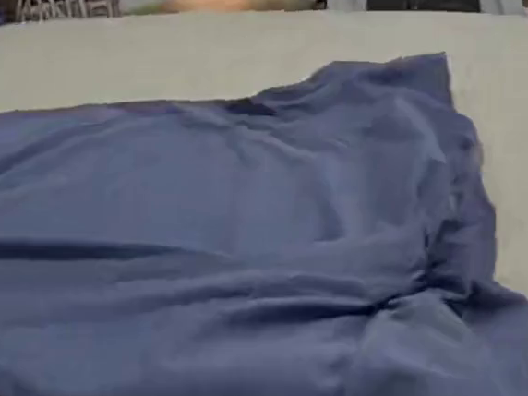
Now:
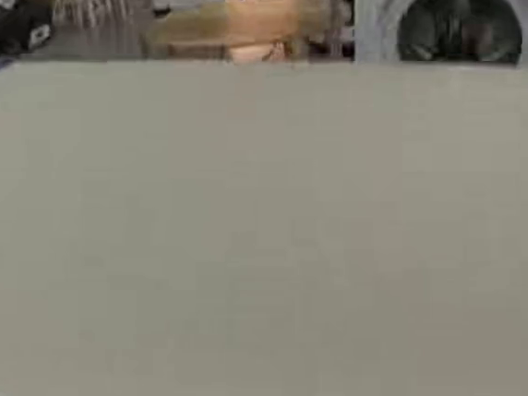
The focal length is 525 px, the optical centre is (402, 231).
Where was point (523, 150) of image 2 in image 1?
[496, 55]
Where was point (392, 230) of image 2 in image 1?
hidden
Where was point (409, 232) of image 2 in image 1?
hidden
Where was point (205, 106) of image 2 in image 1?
[210, 35]
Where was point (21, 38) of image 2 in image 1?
out of view
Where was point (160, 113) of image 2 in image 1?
[169, 39]
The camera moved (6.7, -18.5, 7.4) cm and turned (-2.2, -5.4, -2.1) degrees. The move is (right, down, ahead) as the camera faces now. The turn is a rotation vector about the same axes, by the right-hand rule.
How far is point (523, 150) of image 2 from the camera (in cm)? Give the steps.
Match in image 1: (496, 55)
Lens distortion: too large to triangulate
Depth ≈ 66.6 cm
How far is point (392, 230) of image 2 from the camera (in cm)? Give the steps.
Match in image 1: hidden, so can't triangulate
Depth ≈ 51.3 cm
